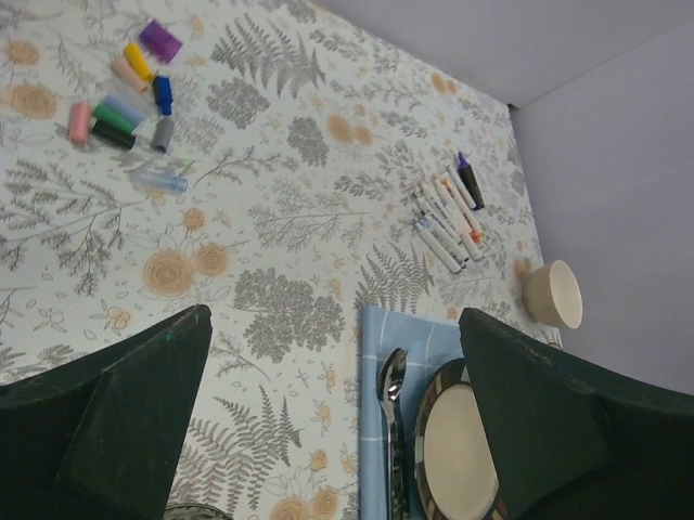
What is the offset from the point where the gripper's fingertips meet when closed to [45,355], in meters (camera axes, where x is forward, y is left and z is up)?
(0.132, 0.196, -0.044)

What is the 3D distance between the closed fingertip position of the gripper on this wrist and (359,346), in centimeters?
32.6

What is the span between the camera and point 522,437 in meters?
0.100

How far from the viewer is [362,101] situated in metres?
0.571

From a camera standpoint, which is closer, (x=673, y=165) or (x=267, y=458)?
(x=267, y=458)

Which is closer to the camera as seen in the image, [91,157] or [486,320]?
[486,320]

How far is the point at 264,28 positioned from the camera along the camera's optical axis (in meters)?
0.484

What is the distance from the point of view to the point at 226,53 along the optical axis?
1.445 feet

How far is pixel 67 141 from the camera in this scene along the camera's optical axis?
32.2 centimetres

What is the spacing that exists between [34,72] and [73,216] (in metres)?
0.115

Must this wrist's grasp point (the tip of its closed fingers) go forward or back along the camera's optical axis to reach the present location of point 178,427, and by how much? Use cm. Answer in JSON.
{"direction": "back", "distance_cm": 2.9}

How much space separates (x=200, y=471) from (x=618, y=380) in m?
0.326

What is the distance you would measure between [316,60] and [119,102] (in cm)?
26.9

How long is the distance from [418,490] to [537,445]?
41.0 centimetres

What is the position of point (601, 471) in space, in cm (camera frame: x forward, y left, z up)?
(7.0, -4.4, -3.5)

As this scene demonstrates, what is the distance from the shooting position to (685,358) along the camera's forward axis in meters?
0.703

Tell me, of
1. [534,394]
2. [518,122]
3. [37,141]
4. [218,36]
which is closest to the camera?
[534,394]

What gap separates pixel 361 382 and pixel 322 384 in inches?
2.05

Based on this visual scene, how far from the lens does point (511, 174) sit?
825mm

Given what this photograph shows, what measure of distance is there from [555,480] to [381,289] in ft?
1.396

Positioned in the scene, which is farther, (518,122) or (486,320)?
(518,122)

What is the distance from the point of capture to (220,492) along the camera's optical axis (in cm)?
33.5

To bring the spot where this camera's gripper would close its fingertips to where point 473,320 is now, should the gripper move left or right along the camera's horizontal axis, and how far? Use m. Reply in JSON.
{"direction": "right", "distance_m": 0.044}

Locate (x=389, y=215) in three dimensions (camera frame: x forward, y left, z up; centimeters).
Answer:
(55.2, -6.6, 6.3)

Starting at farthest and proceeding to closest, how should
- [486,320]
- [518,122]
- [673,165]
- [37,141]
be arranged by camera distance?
[518,122], [673,165], [37,141], [486,320]

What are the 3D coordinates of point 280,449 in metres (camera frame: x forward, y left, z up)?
(0.377, 0.052, -0.165)

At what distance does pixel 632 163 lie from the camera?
76.6 centimetres
